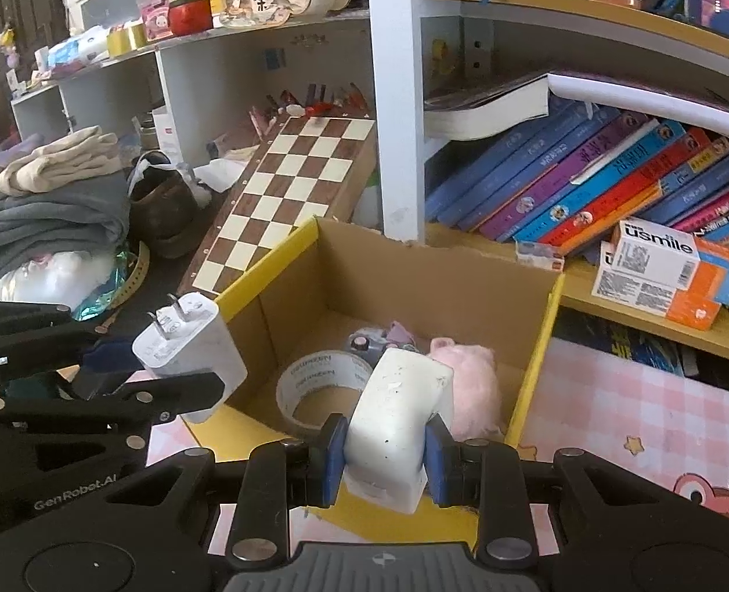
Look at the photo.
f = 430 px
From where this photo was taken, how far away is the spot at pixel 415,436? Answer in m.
That's 0.124 metres.

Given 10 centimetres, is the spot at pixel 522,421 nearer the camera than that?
No.

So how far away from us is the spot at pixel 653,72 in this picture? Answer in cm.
40.9 centimetres or so.

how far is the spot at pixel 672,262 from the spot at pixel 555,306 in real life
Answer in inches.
About 6.7 inches, straight-line.

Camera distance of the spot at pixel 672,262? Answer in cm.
Somewhere near 33.6 centimetres.

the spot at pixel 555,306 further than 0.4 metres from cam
No.

